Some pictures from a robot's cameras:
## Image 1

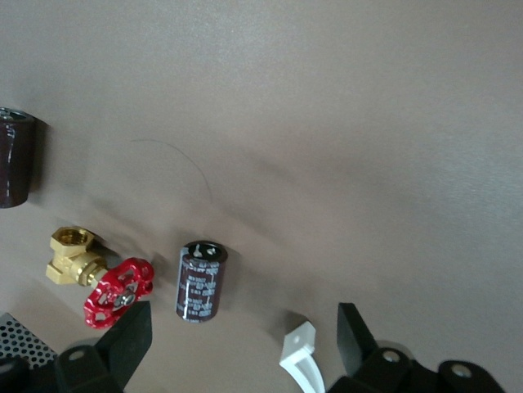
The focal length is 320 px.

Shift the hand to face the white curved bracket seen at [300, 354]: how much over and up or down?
Needs 34 mm right and 41 mm down to point at the white curved bracket seen at [300, 354].
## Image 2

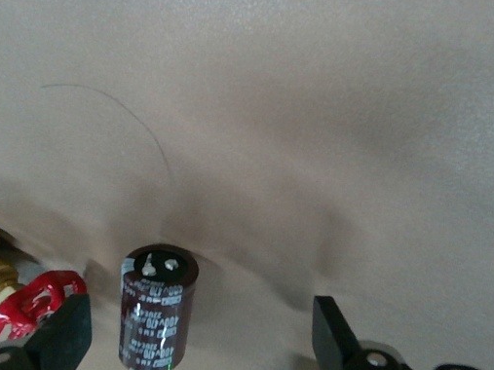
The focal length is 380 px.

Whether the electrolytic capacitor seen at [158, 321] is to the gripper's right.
nope
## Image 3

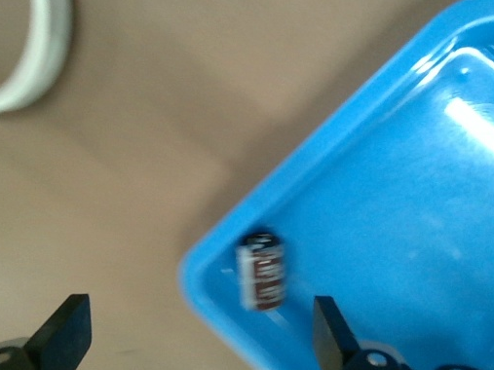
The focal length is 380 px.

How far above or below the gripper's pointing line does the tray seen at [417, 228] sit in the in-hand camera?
Estimate: 21 mm up.
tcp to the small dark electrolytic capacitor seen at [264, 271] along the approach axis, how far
Close to 88 mm.
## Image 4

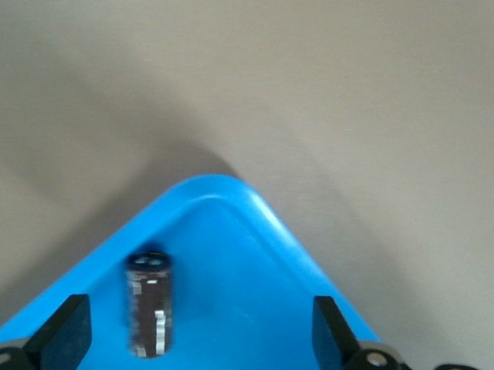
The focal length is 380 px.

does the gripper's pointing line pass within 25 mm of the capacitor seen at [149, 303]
nope
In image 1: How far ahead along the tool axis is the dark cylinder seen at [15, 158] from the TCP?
Approximately 48 mm.
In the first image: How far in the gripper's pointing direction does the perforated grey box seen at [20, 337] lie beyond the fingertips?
Roughly 100 mm.
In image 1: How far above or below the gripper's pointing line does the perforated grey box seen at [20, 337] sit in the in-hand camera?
Estimate: 65 mm down.
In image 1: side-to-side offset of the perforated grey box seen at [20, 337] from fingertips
199 mm left.
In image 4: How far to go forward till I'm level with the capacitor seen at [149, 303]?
That'd be 60 mm.
